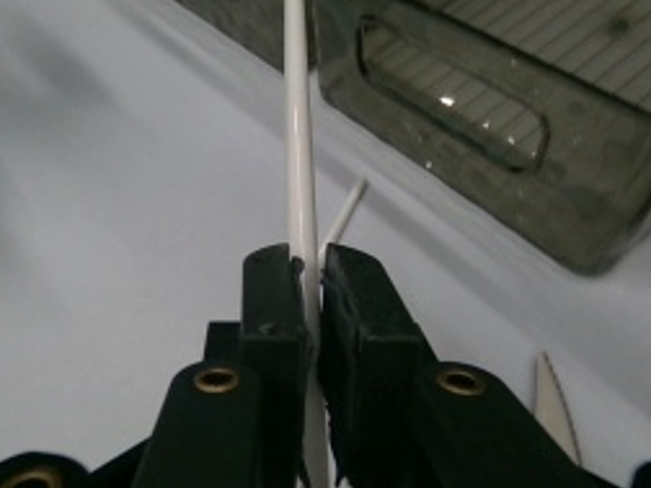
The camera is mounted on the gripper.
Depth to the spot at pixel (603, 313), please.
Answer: ~209 mm.
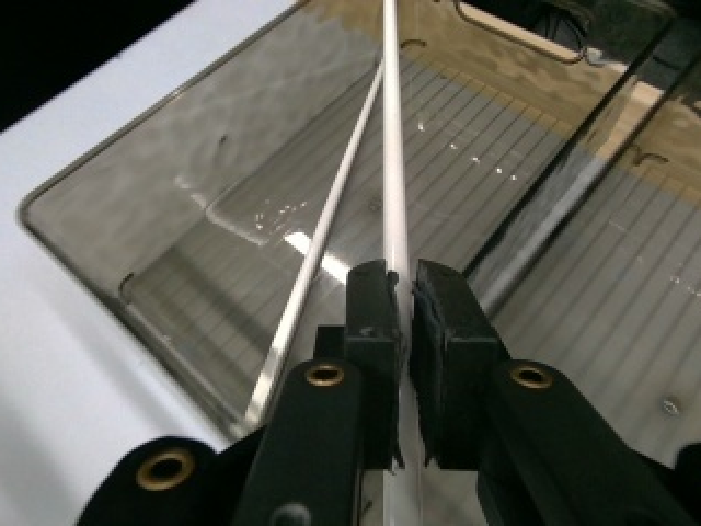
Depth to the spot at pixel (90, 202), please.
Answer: ~211 mm.
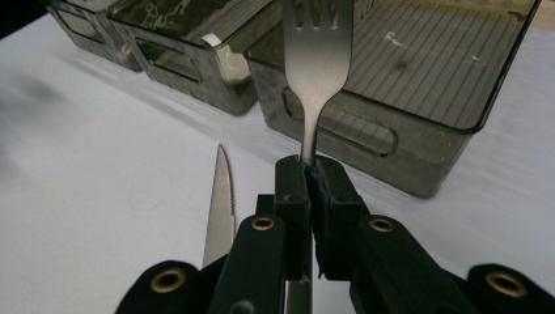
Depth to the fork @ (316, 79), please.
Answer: ~93 mm.
